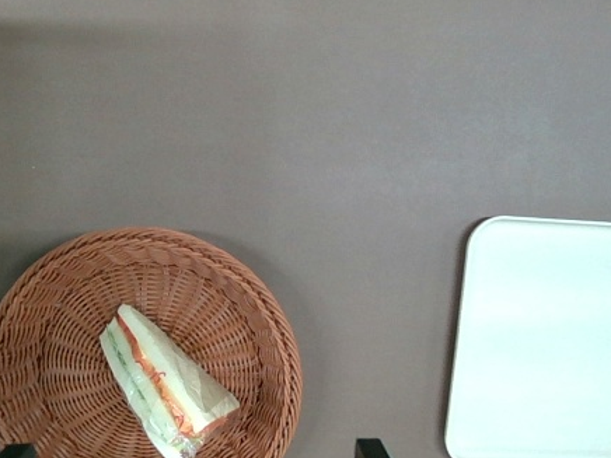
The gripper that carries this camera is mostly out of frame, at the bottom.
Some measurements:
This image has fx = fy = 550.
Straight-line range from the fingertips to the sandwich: 29.9 centimeters.
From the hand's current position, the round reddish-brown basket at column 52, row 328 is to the left.
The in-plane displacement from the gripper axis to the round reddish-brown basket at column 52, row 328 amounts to 19.5 centimeters left and 6.8 centimeters down.
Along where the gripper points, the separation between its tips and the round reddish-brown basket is 35.9 centimeters.
